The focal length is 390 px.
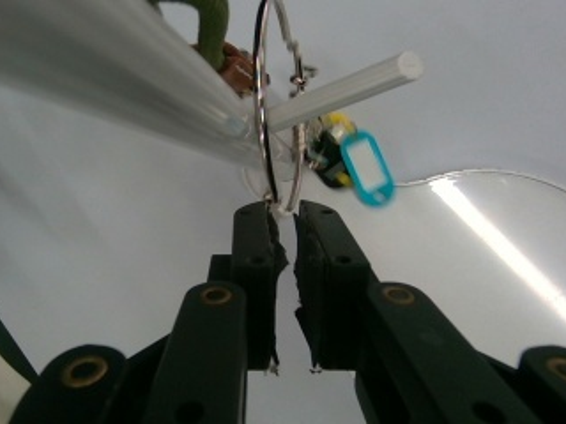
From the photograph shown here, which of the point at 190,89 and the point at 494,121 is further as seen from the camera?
the point at 494,121

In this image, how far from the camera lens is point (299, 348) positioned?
0.871 ft

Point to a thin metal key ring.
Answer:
(262,106)

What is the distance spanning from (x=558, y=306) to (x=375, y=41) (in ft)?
0.632

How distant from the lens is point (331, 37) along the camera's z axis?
0.254m

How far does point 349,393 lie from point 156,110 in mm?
249

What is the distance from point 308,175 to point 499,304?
139 millimetres

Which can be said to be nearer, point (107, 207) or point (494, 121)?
point (494, 121)

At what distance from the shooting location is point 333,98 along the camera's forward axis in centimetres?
10.0

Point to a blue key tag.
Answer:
(368,168)

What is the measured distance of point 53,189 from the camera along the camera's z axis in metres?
0.293

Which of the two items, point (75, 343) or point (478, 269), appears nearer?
point (478, 269)

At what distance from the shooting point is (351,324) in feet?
0.261

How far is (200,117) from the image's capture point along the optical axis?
0.081 meters

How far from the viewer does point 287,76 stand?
0.260 meters

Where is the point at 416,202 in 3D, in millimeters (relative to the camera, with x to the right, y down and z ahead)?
(82, -6, 247)

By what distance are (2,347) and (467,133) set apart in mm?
474

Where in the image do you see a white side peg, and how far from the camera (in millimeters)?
[345, 83], 97 millimeters

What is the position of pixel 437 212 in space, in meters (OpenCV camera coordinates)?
(0.095, 0.001, 0.245)

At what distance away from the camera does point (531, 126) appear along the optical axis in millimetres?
237
